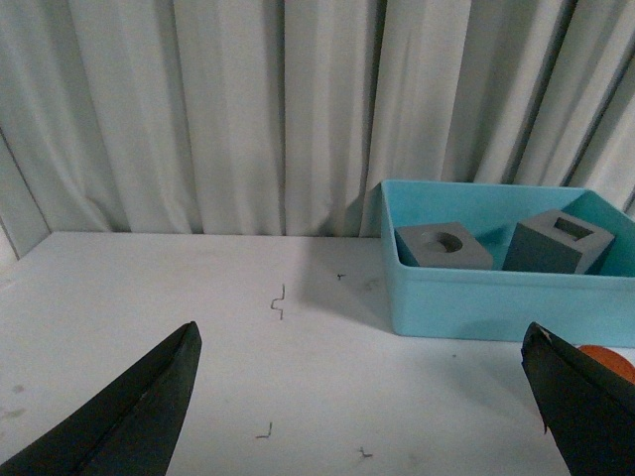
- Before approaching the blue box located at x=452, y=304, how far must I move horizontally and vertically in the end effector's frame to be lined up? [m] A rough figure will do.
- 0.14 meters to the right, then 0.20 meters down
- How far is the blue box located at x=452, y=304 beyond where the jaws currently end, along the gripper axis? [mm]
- 253 millimeters
